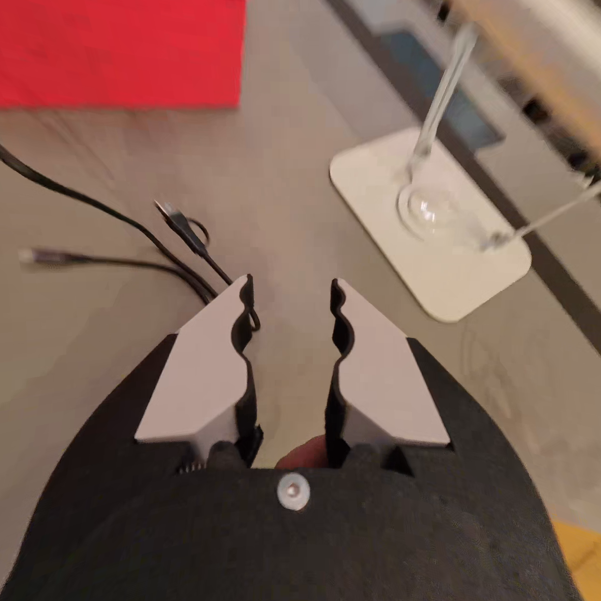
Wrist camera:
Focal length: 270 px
Q1. How far from the camera would you say the spot at pixel (81, 435) is?
Options: 40 mm | 88 mm | 60 mm
A1. 60 mm

Q2. Find the depth of the spot at pixel (154, 437).
Options: 9 mm | 60 mm | 17 mm | 32 mm
A2. 60 mm

Q3. I'd like to know the distance between the spot at pixel (81, 435) and the spot at pixel (340, 216).
Options: 529 mm | 288 mm
A3. 288 mm

Q4. camera distance: the spot at pixel (396, 228) less than the spot at pixel (486, 50)?
Options: No | Yes
A4. Yes

Q5. What's the depth to the spot at pixel (43, 227)?
Options: 493 mm | 236 mm
A5. 236 mm

Q6. how much further back is the spot at pixel (328, 72) compared to the spot at pixel (340, 216)
Options: 50 mm | 120 mm | 78 mm
A6. 78 mm

